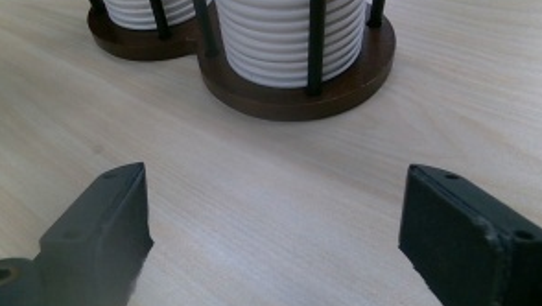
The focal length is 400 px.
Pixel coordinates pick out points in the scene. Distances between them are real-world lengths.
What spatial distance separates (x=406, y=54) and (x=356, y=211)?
0.348ft

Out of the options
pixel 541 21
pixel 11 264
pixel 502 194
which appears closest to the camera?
pixel 11 264

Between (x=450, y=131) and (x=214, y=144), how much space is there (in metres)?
0.11

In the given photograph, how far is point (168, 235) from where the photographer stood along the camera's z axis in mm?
163

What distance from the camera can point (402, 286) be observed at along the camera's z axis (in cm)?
14.4

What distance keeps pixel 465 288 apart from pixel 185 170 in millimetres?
132

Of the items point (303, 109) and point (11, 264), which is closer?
point (11, 264)

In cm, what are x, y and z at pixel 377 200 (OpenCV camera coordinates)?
(4.3, 1.9, 16.8)

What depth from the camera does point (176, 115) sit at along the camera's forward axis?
0.21 meters

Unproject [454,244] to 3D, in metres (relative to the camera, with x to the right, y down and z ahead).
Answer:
(0.035, 0.018, 0.080)

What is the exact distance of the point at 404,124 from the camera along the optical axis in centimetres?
19.3

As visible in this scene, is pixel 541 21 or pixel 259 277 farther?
pixel 541 21

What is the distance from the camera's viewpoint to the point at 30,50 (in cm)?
26.0

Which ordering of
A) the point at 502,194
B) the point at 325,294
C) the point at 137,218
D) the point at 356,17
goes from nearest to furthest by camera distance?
the point at 137,218, the point at 325,294, the point at 502,194, the point at 356,17

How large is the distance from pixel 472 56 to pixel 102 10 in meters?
0.23

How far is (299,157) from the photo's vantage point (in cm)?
18.5

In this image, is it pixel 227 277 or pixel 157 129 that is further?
pixel 157 129

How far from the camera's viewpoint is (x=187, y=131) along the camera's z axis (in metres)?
0.20

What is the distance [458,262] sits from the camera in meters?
0.08

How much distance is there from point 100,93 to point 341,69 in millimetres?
136

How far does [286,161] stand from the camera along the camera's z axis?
0.604ft

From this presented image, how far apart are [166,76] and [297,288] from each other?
0.14 m

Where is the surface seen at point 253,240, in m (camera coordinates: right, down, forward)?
(-0.007, 0.035, 0.159)
